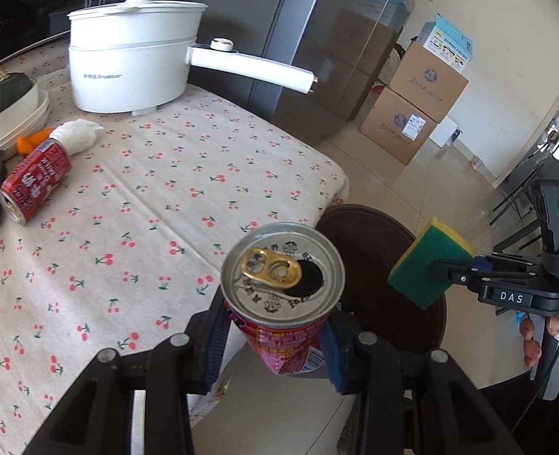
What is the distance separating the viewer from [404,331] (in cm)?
35.8

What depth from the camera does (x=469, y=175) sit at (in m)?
1.702

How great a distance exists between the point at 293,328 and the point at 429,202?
1.231 m

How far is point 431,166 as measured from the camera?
1.365 m

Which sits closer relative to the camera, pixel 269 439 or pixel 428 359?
pixel 428 359

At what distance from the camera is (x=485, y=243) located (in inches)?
43.70

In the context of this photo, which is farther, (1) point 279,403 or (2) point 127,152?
(1) point 279,403

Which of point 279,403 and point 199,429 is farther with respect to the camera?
point 279,403

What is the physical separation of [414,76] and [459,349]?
117.4 cm

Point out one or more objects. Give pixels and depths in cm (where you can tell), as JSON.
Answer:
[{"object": "dark green squash", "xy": [3, 94]}, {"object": "long handle", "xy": [256, 69], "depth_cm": 32.6}, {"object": "opened red aluminium drink can", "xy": [283, 299], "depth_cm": 8.9}, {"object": "bin", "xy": [368, 242], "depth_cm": 41.2}, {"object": "crumpled white tissue", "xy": [78, 134], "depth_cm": 21.6}]

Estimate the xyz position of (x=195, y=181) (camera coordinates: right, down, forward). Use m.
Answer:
(-0.092, -0.051, 0.261)

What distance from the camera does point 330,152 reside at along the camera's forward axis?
973mm

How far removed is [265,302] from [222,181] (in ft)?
0.686

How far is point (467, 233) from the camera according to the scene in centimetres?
105.8

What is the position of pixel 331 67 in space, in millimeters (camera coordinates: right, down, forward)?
(139, -420, 549)

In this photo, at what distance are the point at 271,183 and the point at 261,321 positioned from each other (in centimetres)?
22.7

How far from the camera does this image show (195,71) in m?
0.533

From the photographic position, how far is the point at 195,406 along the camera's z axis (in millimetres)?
145
